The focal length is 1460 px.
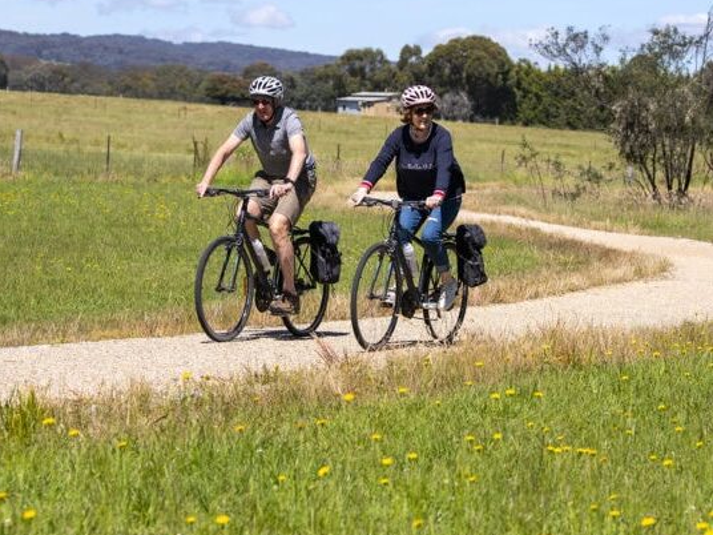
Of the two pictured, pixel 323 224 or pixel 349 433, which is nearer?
pixel 349 433

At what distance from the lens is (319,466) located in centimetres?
625

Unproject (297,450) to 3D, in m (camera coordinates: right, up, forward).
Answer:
(-0.26, -0.82, 6.55)

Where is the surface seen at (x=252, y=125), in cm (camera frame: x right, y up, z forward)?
(-79, 107, 1101)

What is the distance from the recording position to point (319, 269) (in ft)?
37.3

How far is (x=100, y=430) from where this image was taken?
278 inches

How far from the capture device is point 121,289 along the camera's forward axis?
17.2 metres

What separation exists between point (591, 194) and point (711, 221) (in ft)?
26.1

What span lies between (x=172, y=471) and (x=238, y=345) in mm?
5321

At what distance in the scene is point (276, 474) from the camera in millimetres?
6049

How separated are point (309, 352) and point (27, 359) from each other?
2.04 meters

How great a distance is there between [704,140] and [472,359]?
85.6 ft

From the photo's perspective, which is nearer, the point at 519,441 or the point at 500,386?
the point at 519,441

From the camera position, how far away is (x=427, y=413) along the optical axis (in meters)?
7.60

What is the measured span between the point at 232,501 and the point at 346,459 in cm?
85

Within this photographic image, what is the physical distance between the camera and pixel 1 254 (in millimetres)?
20674

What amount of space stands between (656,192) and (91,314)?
72.4ft

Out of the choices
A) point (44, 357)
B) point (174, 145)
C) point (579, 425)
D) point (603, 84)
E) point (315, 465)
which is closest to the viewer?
point (315, 465)

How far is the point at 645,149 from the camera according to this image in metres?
35.0

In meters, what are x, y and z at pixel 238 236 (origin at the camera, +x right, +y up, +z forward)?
(-0.90, 0.24, 11.25)

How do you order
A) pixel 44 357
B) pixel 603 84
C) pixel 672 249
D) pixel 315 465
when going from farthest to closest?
pixel 603 84
pixel 672 249
pixel 44 357
pixel 315 465

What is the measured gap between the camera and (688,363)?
9614mm

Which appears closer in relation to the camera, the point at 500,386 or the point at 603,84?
the point at 500,386
